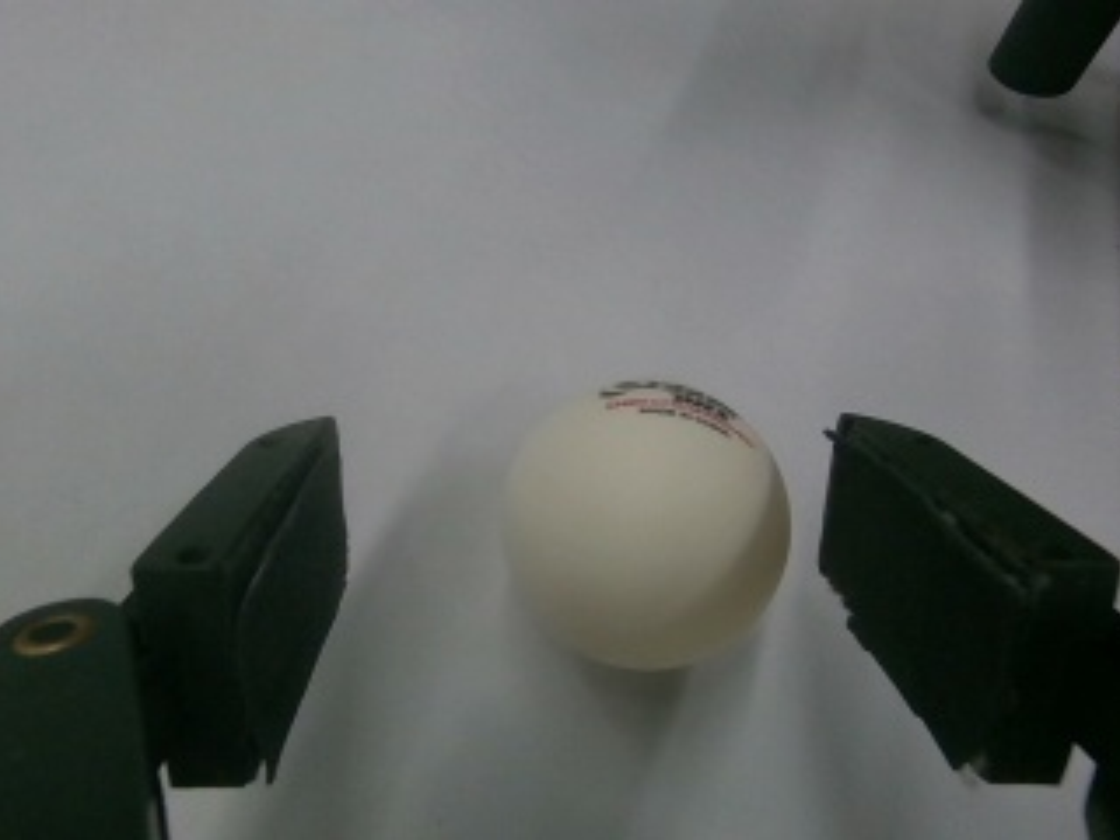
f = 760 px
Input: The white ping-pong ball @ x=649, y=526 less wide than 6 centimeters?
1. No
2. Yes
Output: 2.
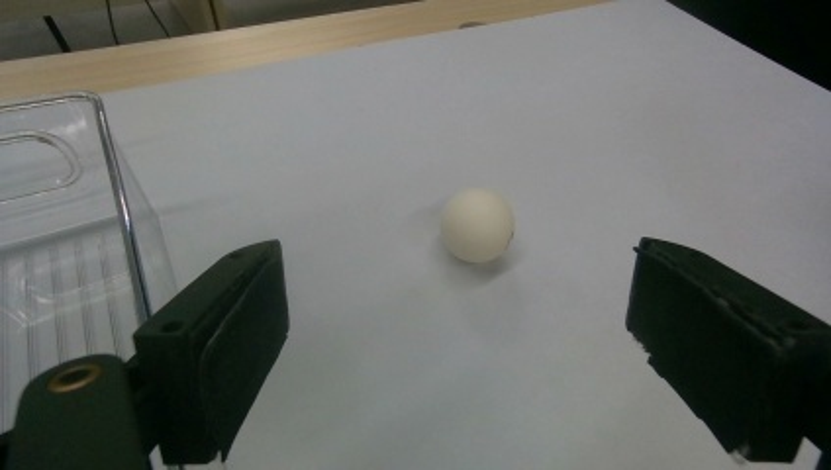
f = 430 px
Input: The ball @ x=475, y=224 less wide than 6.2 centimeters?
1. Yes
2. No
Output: 1.
